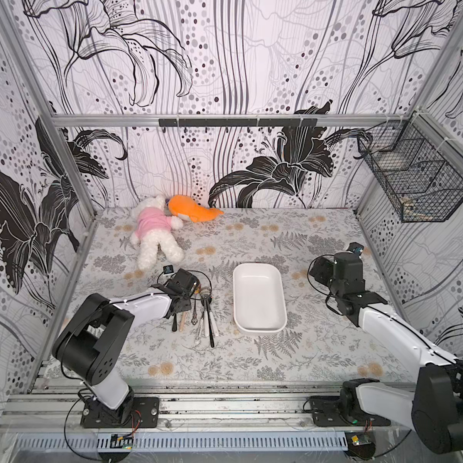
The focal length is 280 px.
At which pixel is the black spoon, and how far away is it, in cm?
(208, 328), 90.0 cm
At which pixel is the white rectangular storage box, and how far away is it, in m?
(259, 305), 0.944 m
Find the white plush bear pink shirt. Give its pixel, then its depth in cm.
(153, 228), 104.9 cm
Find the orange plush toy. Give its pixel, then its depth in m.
(183, 205), 1.169 m
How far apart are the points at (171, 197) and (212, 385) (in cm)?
73.9
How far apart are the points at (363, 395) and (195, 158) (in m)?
0.89
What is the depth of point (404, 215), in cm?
77.3
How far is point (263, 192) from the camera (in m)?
1.21
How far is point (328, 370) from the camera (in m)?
0.82
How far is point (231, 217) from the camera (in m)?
1.22
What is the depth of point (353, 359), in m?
0.84
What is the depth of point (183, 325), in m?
0.91
